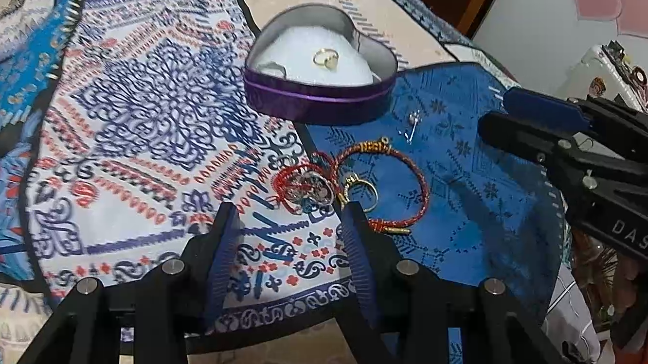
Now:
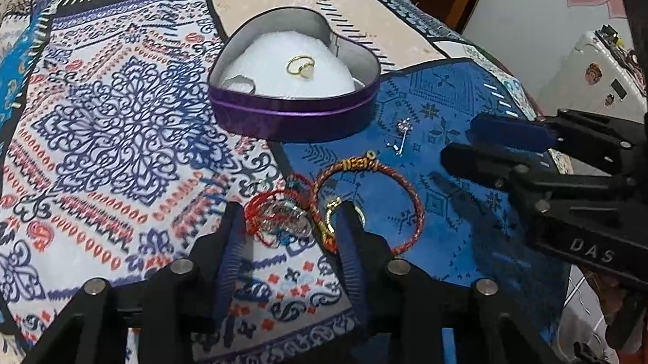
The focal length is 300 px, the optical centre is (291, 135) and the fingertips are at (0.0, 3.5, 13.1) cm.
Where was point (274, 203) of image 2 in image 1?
[300, 174]
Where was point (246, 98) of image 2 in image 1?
[277, 82]
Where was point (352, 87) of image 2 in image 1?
[371, 80]
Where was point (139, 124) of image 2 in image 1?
[175, 100]
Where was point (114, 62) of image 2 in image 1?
[149, 43]
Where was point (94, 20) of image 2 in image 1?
[127, 2]
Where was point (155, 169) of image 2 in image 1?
[193, 140]
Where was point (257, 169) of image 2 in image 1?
[284, 146]
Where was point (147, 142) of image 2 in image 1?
[183, 116]
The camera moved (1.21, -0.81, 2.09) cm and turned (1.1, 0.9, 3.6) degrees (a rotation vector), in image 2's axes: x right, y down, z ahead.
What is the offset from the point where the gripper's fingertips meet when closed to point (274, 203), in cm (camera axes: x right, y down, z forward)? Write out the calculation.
In image 1: (300, 174)
Lens distortion: small
Without the rotation = (300, 174) rotated by (-1.1, -0.9, -3.6) degrees = (298, 179)
Disparity in x = 298 − 274 = 24 px
Pixels from centre = 298 − 291 = 7 px
Depth = (focal length × move right − pixels from centre × move ahead) ÷ disparity = (300 × 1.21 − 7 × 2.09) ÷ 24 = (363 − 14.63) ÷ 24 = 348.37 ÷ 24 = 14.5 cm
Right of the camera = (x − centre x) × depth ÷ focal length = (274 − 291) × 14.5 ÷ 300 = -0.8 cm
Down from the camera = (y − centre y) × depth ÷ focal length = (203 − 135) × 14.5 ÷ 300 = 3.3 cm
From the fingertips = (right, down, depth) − fingertips = (-0.8, 3.3, 14.5) − (0.0, 3.5, 13.1) = (-0.8, -0.2, 1.4) cm
Would closing now pinch that exact spot? maybe
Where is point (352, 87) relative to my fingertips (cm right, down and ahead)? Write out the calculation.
In image 1: (371, 80)
Lens distortion: too large to triangulate
Estimated depth ≈ 17.8 cm
Right of the camera = (x − centre x) × depth ÷ focal length = (352 − 291) × 17.8 ÷ 300 = 3.6 cm
Down from the camera = (y − centre y) × depth ÷ focal length = (87 − 135) × 17.8 ÷ 300 = -2.8 cm
From the fingertips = (right, down, depth) − fingertips = (3.6, -2.8, 17.8) − (0.0, 3.5, 13.1) = (3.6, -6.3, 4.7) cm
Would closing now pinch that exact spot? no
